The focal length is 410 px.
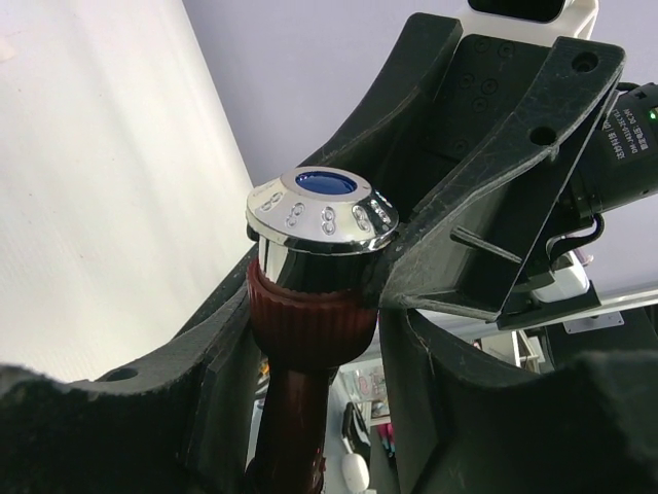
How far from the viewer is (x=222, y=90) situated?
715 mm

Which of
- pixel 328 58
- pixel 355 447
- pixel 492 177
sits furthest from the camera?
pixel 355 447

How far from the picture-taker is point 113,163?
0.386 metres

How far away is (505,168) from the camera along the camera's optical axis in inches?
4.63

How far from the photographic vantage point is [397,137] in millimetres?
153

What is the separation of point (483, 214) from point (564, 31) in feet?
0.294

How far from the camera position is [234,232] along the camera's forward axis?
0.607m

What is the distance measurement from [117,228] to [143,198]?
2.29 inches

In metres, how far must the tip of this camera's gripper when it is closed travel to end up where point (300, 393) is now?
0.047

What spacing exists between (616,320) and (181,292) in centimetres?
89.3

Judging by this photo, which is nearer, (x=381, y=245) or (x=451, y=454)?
(x=451, y=454)

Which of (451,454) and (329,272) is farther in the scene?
(329,272)

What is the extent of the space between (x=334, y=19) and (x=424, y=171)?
0.598 meters

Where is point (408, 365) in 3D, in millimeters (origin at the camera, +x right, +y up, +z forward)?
(19, -28, 96)

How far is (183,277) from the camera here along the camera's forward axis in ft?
1.482

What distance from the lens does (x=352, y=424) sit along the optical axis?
829 mm

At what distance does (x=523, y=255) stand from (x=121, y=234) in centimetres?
35.0

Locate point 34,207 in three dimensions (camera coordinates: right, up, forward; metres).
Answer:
(-0.218, 0.031, 0.294)

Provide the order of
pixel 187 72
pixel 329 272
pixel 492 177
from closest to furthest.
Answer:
pixel 329 272, pixel 492 177, pixel 187 72

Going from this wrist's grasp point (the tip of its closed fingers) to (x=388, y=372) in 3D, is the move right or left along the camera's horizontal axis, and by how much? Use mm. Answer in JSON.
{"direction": "right", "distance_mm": 21}

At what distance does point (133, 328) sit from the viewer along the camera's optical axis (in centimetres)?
35.9

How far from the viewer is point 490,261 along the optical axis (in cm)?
14.5

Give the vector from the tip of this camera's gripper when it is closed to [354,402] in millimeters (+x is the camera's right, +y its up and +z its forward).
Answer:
(57, -323, 746)

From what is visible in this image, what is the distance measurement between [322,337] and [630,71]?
75.9 cm

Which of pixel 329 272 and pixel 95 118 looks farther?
pixel 95 118

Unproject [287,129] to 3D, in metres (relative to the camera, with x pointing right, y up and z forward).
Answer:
(-0.077, 0.217, 0.730)

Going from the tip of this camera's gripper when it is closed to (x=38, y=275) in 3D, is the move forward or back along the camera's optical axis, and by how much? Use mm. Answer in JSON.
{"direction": "forward", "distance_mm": 135}
